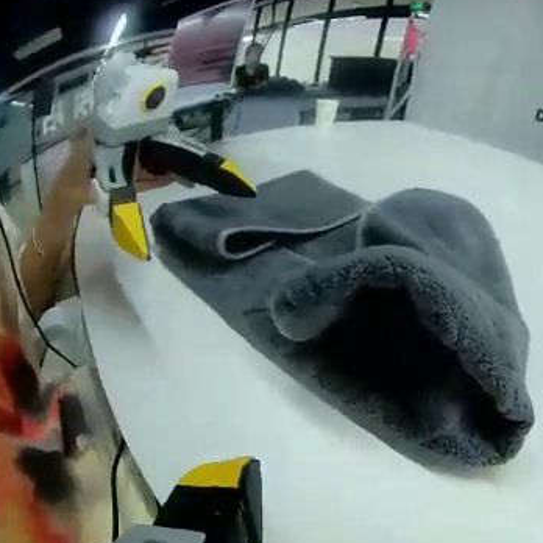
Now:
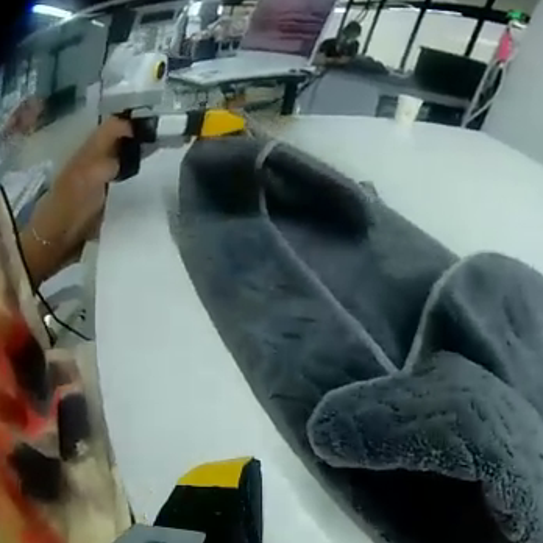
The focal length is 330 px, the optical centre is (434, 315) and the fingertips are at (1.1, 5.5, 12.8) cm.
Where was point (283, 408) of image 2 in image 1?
[252, 321]
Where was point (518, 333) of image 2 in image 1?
[443, 239]
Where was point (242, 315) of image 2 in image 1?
[209, 271]
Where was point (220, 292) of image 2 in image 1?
[188, 262]
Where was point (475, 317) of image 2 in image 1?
[400, 228]
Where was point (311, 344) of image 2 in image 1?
[269, 272]
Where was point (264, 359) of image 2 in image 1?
[232, 293]
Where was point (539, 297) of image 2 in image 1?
[459, 214]
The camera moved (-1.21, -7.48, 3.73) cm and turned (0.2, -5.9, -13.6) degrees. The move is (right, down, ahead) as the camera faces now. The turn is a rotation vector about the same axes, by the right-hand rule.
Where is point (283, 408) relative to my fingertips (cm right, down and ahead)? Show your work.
In image 1: (252, 321)
Lens distortion: too large to triangulate
Estimated depth ≈ 17.2 cm
Right of the camera ≈ -8.8 cm
Down from the camera ≈ 5.4 cm
Offset = (right, down, depth) − fingertips = (-8.8, 5.4, 17.2) − (1.1, 5.5, 12.8) = (-9.9, -0.1, 4.4) cm
Between the fingers? no
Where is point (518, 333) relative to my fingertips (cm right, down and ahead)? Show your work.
In image 1: (443, 239)
Lens distortion: small
Corrected for the turn = (443, 239) rotated by (-0.2, 5.9, 13.6) degrees = (495, 248)
Shift in y = 248 − 333 = -85 px
Pixels from centre = 248 − 315 = -67 px
Depth = (focal length × move down − pixels from centre × move ahead) / shift = (330 × (-7.48) − (-67) × 3.73) / (-85) = (-2468.4 − (-249.91)) / (-85) = -2218.49 / (-85) = 26.1 cm
Right of the camera ≈ 6.8 cm
Down from the camera ≈ 1.5 cm
Offset = (right, down, depth) − fingertips = (6.8, 1.5, 26.1) − (1.1, 5.5, 12.8) = (5.7, -4.0, 13.3) cm
Between the fingers? no
